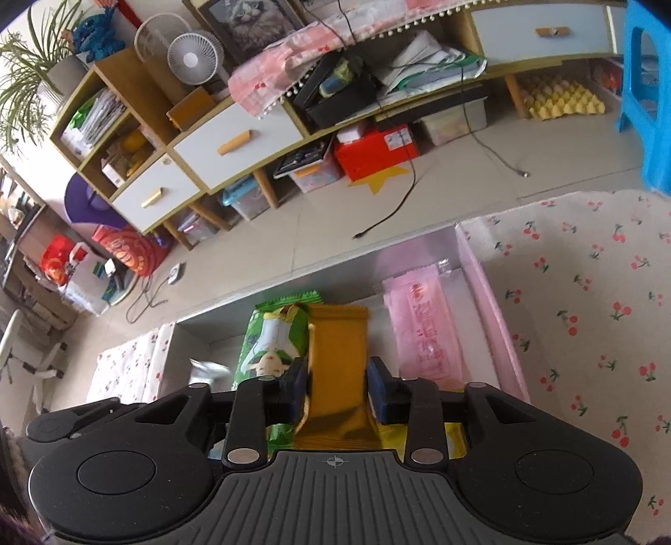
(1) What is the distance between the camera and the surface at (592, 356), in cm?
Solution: 13.9 centimeters
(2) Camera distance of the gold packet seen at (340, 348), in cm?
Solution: 13.7 centimeters
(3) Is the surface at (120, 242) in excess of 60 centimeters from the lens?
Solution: yes
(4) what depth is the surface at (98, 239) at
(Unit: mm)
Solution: 1123 millimeters
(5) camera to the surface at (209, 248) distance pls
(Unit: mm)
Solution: 1131 millimeters
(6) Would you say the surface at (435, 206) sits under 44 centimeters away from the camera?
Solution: no
